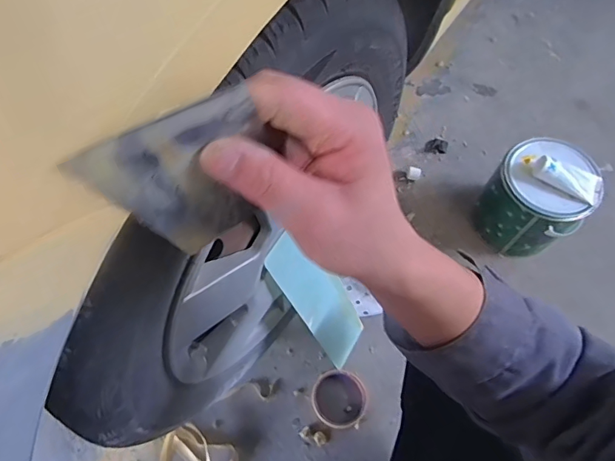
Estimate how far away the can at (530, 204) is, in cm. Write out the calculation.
Endpoints: (580, 150), (490, 248)
Real span ≈ 24.3 cm
Span in the image = √((580 − 490)² + (248 − 150)²) = 133 px
Focal length ≈ 460 px
Distance from the camera = focal length × real span ÷ span in the image = 460 × 24.3 ÷ 133 = 84.0 cm
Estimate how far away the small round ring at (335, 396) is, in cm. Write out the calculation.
Endpoints: (338, 369), (338, 430)
Real span ≈ 10.1 cm
Span in the image = 430 − 369 = 61 px
Distance from the camera = focal length × real span ÷ span in the image = 460 × 10.1 ÷ 61 = 76.2 cm
